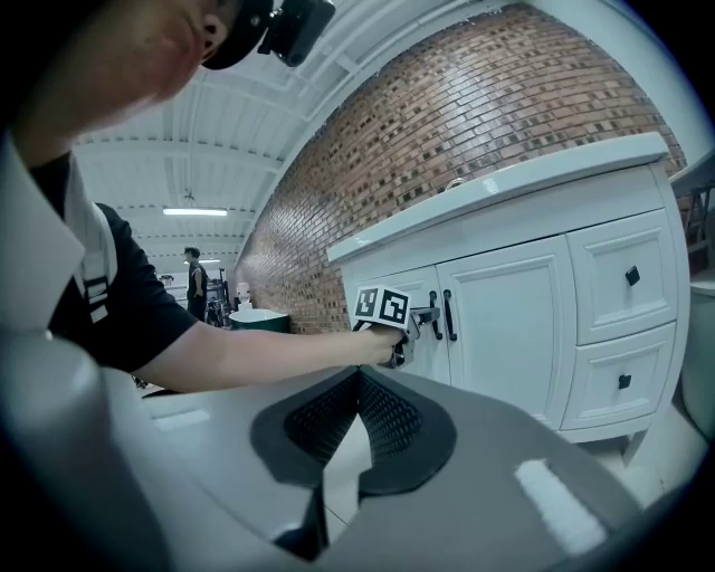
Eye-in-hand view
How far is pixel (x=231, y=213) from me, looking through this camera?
I'd say 269.5 cm.
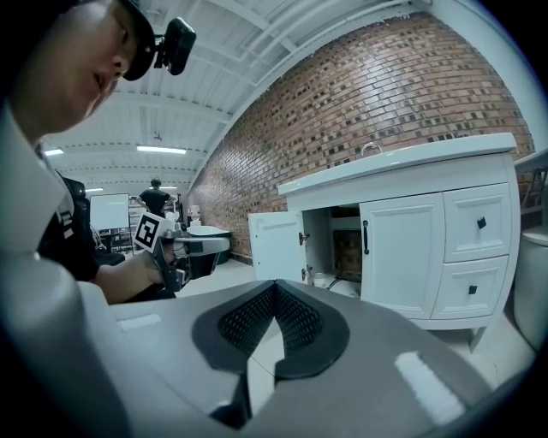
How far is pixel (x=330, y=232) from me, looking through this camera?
I'd say 89.7 cm.
